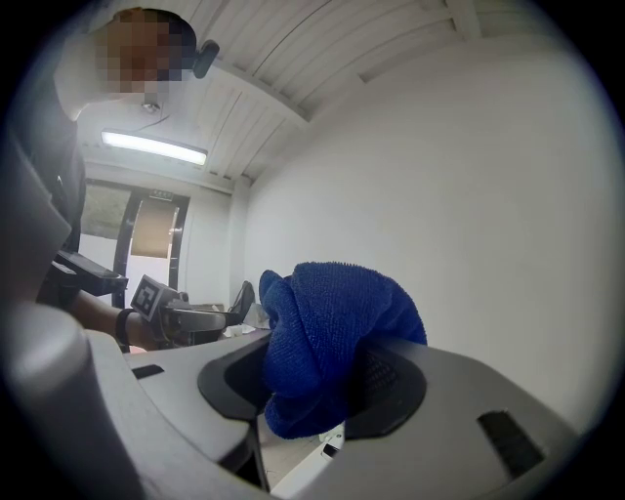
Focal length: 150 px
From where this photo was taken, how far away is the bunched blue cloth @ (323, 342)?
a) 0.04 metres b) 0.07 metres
b
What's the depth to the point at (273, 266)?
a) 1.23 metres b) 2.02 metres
a
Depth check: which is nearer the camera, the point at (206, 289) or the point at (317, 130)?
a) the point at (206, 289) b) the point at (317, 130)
b
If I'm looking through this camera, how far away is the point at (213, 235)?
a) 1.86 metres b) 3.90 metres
a
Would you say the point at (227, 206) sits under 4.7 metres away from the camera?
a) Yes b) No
a
